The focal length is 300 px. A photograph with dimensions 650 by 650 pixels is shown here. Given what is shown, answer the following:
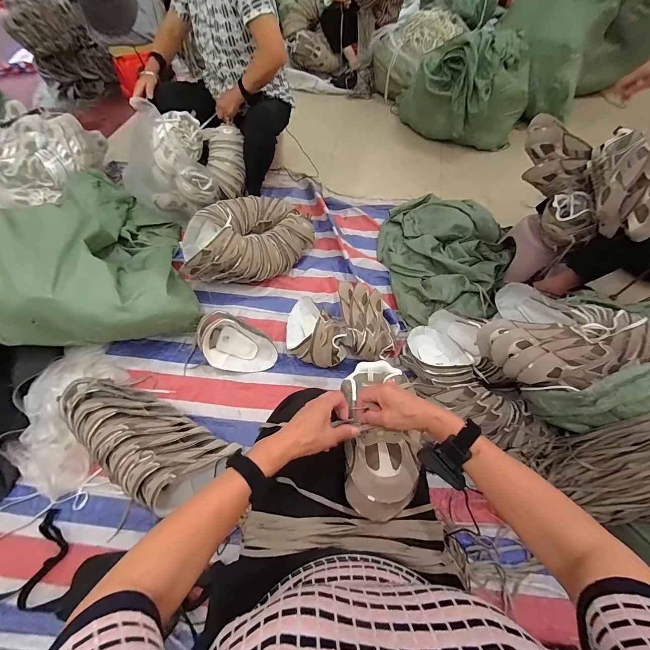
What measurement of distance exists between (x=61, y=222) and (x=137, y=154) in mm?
426

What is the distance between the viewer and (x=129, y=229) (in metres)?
1.224

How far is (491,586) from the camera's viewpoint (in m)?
0.669

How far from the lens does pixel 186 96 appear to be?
3.662 feet

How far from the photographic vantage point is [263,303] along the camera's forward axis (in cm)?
111.8

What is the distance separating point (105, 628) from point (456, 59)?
187.6 centimetres

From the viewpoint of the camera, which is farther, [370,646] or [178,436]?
[178,436]

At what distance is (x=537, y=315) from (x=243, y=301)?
0.945m

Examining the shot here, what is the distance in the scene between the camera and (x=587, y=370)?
64.7 centimetres

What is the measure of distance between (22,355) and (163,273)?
475 millimetres

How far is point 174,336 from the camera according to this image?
1.047 metres

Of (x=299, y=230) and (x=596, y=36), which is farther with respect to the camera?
(x=596, y=36)

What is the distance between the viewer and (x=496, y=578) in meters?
0.676

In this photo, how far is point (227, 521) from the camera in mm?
336

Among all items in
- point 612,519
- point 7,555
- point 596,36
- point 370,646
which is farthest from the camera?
point 596,36

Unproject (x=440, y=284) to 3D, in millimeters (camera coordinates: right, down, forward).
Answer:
(399, -139, 1027)

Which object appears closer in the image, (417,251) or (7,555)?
(7,555)

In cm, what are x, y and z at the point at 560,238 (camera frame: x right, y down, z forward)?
(69.3, -25.4, 87.8)

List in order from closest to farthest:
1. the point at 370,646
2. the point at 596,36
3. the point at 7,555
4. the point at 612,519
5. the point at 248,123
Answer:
the point at 370,646
the point at 612,519
the point at 7,555
the point at 248,123
the point at 596,36

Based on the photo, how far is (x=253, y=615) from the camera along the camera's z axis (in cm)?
23.8

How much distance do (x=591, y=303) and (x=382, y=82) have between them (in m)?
1.754

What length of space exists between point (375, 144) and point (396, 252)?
3.090 ft

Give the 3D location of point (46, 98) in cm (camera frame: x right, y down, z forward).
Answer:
(-176.2, -143.4, 189.0)
